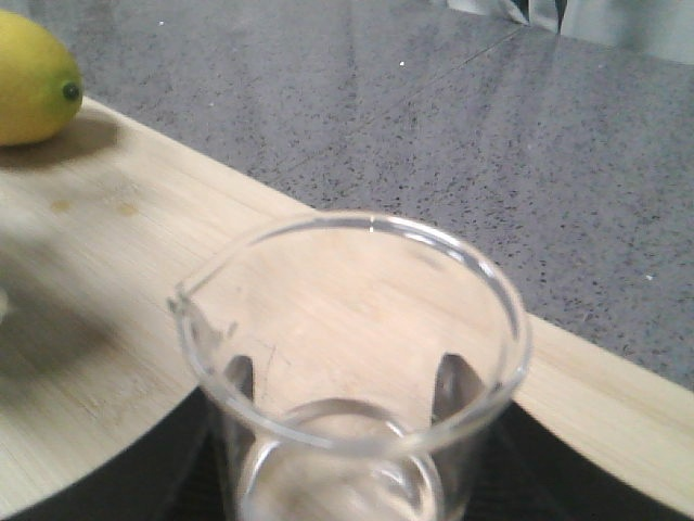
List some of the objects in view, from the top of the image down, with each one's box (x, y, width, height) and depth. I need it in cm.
yellow lemon: [0, 10, 82, 135]; 23.7 cm
wooden cutting board: [0, 100, 694, 417]; 22.4 cm

